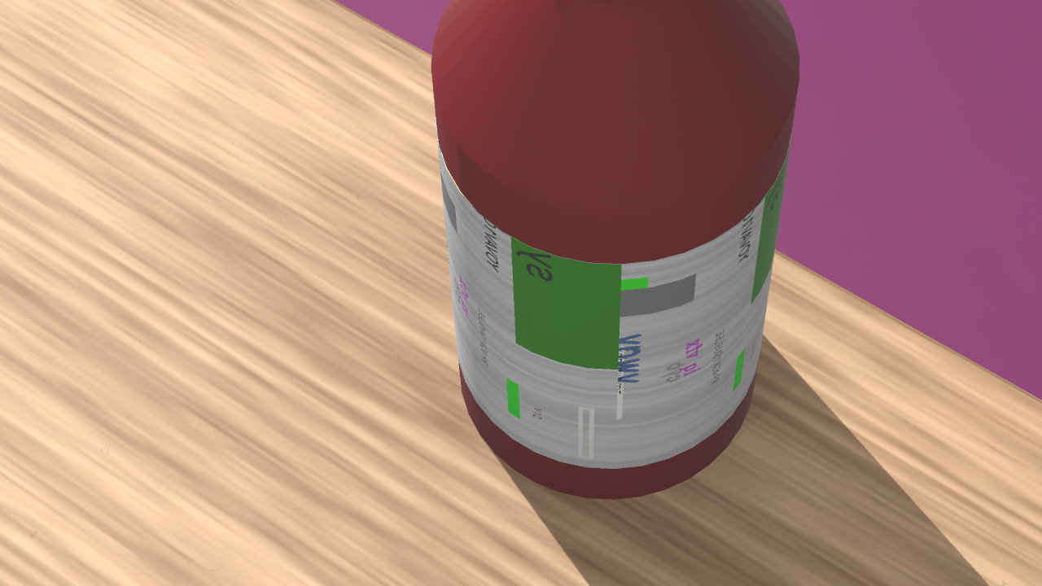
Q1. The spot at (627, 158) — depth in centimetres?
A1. 37.3 cm.

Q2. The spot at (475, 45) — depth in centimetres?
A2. 38.1 cm.

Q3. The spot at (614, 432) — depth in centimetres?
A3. 44.7 cm.

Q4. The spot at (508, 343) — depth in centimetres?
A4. 43.0 cm.

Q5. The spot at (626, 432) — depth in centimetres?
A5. 44.7 cm.

